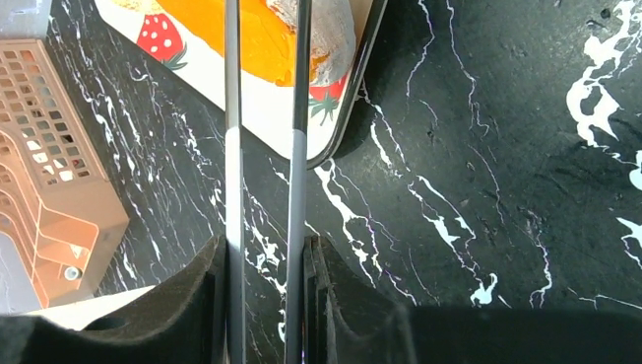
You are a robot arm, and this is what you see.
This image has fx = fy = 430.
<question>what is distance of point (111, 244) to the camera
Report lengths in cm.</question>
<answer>59.1 centimeters</answer>
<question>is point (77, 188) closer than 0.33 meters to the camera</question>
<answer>No</answer>
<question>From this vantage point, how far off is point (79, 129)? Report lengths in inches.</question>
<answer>22.7 inches</answer>
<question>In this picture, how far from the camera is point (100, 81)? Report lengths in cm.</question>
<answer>50.1 centimeters</answer>
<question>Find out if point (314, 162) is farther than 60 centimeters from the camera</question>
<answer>No</answer>
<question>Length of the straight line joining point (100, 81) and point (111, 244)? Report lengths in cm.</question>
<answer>23.1 centimeters</answer>
